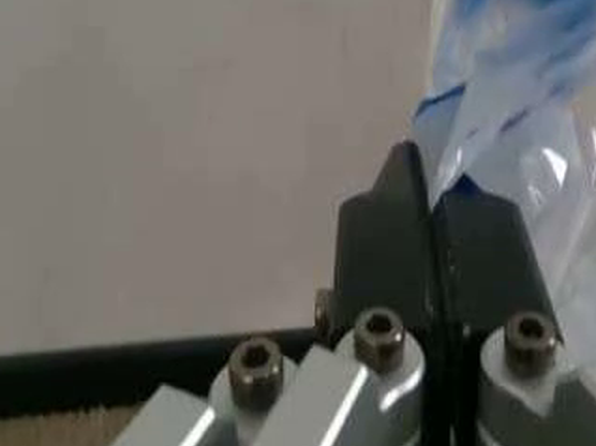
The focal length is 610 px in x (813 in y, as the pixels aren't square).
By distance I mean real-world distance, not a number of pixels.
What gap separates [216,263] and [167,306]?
0.05 m

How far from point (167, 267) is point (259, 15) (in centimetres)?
18.5

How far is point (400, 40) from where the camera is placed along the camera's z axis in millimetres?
482

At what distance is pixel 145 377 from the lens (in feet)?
1.89

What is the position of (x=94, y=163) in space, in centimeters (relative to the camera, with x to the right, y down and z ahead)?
(-15.5, -3.5, 48.9)

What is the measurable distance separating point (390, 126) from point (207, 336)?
8.75 inches

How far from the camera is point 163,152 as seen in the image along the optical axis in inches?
19.42

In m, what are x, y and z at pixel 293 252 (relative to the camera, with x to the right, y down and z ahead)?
(-0.002, 0.019, 0.552)

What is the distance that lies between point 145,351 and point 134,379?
0.02 meters

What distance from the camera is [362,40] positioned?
477 millimetres

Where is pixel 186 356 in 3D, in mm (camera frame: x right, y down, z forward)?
(-99, 91, 576)

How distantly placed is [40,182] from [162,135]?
0.10 metres

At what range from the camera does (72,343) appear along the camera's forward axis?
0.56 m

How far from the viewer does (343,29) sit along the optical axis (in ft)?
1.55

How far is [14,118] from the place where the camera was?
0.47 m

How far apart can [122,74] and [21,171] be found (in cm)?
9.7

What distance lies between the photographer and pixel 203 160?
0.50 metres

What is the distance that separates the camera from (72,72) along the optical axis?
45.6 cm
